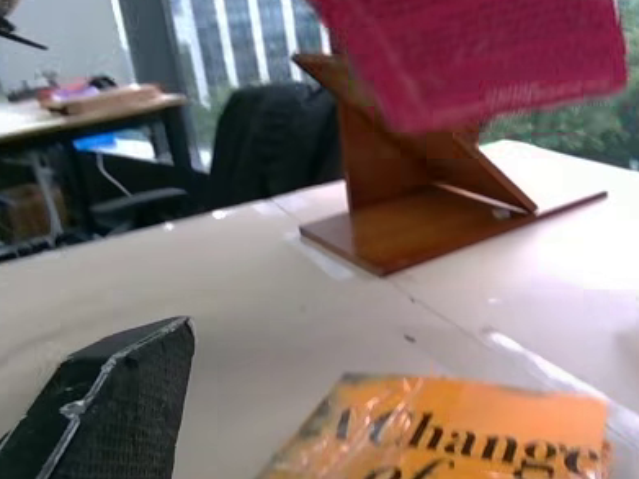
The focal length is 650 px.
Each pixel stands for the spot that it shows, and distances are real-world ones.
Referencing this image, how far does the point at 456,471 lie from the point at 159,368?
0.21 meters

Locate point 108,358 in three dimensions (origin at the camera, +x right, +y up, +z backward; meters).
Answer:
(-0.025, -0.014, -0.078)

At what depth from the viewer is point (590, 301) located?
17.00 inches

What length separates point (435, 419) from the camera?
304 mm

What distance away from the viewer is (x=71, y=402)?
7.1 centimetres

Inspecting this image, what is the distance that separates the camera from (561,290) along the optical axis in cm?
45.7

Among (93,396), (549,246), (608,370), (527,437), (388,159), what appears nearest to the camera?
(93,396)

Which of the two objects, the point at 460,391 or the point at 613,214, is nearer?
the point at 460,391

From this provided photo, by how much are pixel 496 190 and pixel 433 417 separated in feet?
1.19

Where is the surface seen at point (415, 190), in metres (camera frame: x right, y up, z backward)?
(0.108, 0.053, -0.716)

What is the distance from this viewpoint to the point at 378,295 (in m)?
0.51

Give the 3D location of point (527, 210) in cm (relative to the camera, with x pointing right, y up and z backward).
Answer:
(19.9, 2.7, -60.8)

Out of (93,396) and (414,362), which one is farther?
(414,362)

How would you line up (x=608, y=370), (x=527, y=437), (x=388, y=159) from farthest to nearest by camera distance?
(x=388, y=159)
(x=608, y=370)
(x=527, y=437)

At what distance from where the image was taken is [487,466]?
0.874 ft

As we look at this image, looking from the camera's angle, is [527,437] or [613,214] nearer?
[527,437]

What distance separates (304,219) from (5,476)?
0.65m

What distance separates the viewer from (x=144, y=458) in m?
0.08

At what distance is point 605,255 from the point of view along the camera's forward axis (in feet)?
1.63

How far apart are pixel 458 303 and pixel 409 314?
3.7 cm

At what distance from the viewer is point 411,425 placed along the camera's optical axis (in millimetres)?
305

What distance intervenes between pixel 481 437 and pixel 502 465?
2.1 cm

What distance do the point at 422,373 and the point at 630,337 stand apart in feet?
0.42
